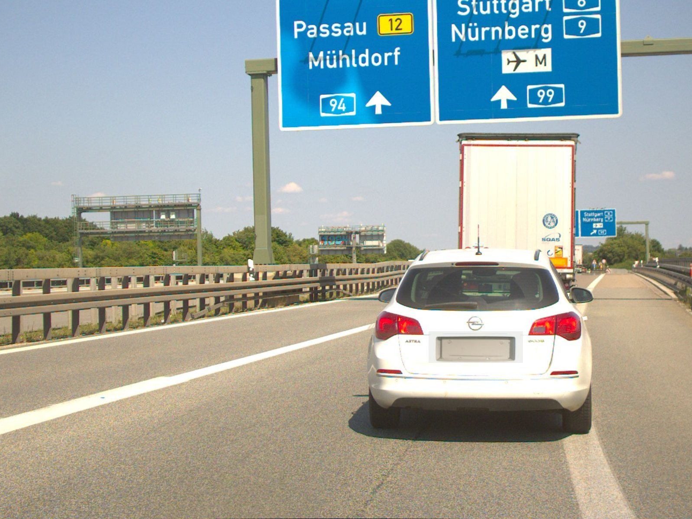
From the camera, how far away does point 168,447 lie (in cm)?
1088

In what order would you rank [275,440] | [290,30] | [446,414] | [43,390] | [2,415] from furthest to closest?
[290,30] > [43,390] > [2,415] > [275,440] > [446,414]

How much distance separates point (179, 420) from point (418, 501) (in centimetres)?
427

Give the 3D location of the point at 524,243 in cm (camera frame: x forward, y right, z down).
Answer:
(3195, 385, -35)

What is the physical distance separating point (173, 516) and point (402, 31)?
35893mm

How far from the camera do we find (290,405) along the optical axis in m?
14.1

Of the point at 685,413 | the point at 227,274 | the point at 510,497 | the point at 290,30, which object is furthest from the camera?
the point at 290,30

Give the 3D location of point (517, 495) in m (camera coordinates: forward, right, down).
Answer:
(9.17, 1.06, 1.45)

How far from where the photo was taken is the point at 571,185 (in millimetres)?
32122

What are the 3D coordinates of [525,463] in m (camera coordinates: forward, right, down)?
(10.46, 1.26, 1.43)

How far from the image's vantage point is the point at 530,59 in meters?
42.5

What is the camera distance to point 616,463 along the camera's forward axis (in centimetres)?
1058

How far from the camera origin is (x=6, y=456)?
1035 cm

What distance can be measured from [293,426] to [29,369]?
21.7 ft

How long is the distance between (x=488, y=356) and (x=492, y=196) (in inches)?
866

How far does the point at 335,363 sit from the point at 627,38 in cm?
2513

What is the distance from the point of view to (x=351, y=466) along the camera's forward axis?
33.4ft

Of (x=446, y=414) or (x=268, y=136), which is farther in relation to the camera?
(x=268, y=136)

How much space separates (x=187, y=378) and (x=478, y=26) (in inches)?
1088

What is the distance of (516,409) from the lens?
34.2ft

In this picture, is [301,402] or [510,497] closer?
[510,497]

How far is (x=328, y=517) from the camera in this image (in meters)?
8.33

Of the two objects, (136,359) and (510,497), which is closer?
(510,497)
